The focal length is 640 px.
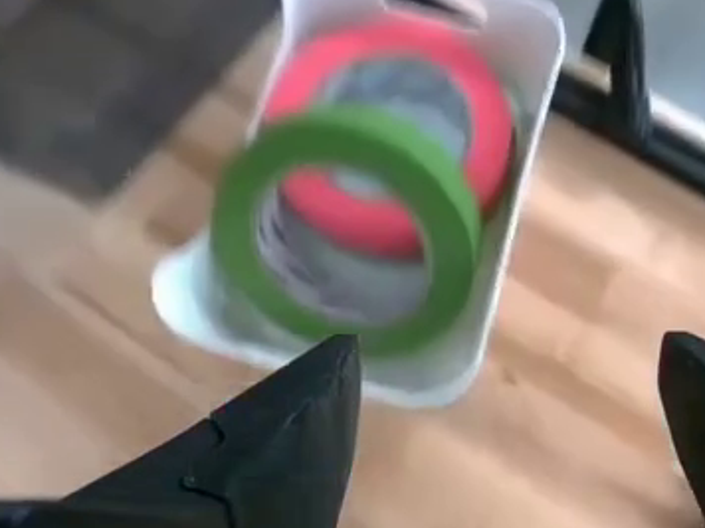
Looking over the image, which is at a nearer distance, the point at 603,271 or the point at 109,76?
the point at 603,271

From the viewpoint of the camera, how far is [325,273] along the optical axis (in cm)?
33.6

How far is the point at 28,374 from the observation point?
1.192 feet

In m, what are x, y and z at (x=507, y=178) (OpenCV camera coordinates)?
(0.076, -0.042, 0.307)

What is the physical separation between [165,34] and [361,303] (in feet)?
0.697

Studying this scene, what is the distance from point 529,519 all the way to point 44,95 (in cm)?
35.9

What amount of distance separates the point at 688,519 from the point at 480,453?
11.0 cm

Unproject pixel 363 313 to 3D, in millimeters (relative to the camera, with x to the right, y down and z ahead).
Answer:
(6, 24, 317)

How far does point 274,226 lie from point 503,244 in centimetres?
11.1

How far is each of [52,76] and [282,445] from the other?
0.394m

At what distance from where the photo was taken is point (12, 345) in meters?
0.368

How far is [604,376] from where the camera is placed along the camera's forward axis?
32.4 cm

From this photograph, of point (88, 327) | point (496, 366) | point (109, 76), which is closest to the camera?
point (496, 366)

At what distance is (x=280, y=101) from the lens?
12.71 inches

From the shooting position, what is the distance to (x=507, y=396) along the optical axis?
1.075ft

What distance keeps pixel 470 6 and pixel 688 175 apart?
15.2 cm

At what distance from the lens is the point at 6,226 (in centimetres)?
38.7

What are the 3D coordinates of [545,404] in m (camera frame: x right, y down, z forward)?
(0.100, 0.073, 0.324)

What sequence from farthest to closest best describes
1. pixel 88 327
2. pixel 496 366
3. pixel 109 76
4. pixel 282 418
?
1. pixel 109 76
2. pixel 88 327
3. pixel 496 366
4. pixel 282 418

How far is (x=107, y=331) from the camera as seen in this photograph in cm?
36.4

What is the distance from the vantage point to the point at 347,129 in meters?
0.259

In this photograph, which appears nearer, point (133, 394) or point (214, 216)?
point (214, 216)

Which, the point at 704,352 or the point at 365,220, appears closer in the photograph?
the point at 704,352
